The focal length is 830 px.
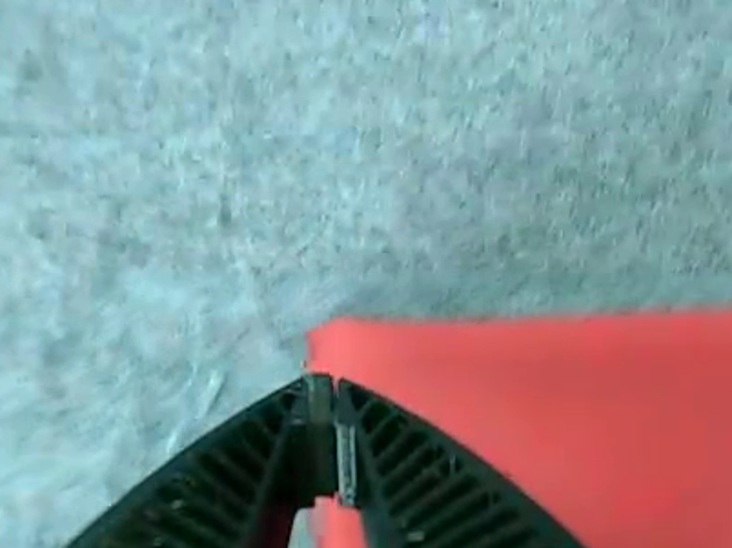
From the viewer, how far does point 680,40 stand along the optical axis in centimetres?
18.8

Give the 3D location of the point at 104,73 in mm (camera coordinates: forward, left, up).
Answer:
(175, 55, 42)

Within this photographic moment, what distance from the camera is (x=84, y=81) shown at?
0.572ft

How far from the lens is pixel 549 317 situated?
0.18 m

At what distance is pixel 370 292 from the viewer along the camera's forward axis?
0.18 m

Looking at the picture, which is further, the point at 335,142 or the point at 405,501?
the point at 335,142

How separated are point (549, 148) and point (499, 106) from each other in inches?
0.57

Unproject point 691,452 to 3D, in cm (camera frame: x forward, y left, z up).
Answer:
(18.2, -7.1, -3.9)

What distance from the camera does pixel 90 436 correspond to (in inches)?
6.96

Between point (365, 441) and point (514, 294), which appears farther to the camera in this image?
point (514, 294)

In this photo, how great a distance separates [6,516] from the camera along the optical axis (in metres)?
0.18

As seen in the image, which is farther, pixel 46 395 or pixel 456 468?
pixel 46 395

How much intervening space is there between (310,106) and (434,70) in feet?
0.09

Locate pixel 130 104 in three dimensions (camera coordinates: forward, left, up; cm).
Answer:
(17.6, 5.0, 3.6)

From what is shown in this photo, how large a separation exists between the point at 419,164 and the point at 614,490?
83 millimetres

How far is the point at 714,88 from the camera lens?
0.621ft

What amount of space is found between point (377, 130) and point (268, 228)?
0.03 meters

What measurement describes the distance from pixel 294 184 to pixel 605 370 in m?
0.08

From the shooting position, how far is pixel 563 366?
182 mm

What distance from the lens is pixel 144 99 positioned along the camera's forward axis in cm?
17.6

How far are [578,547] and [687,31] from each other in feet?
0.46
